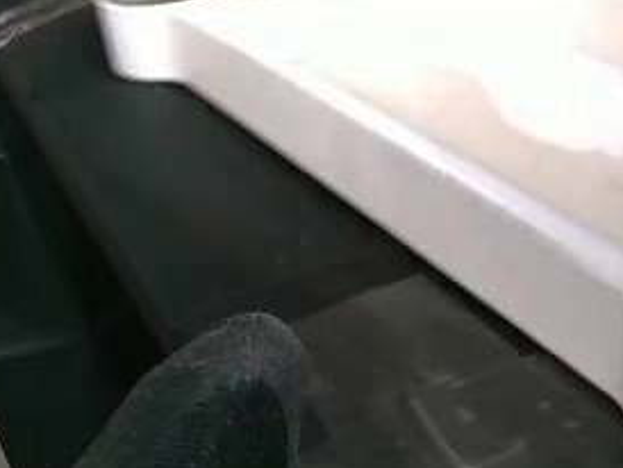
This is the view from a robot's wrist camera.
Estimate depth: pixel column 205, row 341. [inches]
3.8 inches.
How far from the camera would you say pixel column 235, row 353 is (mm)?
92 millimetres.
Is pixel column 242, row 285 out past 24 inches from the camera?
No.
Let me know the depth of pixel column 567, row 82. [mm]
389 millimetres.
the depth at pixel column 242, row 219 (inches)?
12.4 inches.
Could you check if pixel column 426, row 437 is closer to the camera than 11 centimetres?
No.
